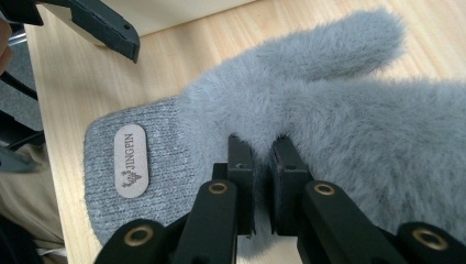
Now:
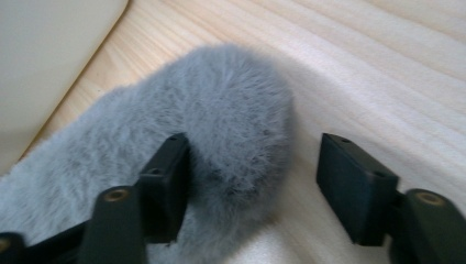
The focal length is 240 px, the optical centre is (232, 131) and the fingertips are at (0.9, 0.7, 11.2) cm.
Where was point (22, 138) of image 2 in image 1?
[172, 20]
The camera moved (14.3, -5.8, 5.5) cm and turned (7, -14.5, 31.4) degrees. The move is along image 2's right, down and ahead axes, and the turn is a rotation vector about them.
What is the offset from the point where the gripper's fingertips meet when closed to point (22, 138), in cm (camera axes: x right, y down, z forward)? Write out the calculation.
Same point in image 1: (172, 20)
Lens distortion: small
Corrected for the turn = (172, 20) rotated by (-7, 14.5, -31.4) degrees = (195, 85)
Parallax in x = 195 - 22 = 173 px
Pixels from centre = 195 - 232 = -37 px
Depth = (focal length * move right - pixels from centre * move ahead) / parallax = (240 * 14.3 - (-37) * 5.5) / 173 = (3432 - (-203.5)) / 173 = 3635.5 / 173 = 21.0 cm
Right of the camera: about -18.6 cm
Down from the camera: about 0.5 cm
Offset = (right, down, depth) - fingertips = (-18.6, 0.5, 21.0) - (0.9, 0.7, 11.2) = (-19.5, -0.2, 9.8) cm
Between the fingers? no
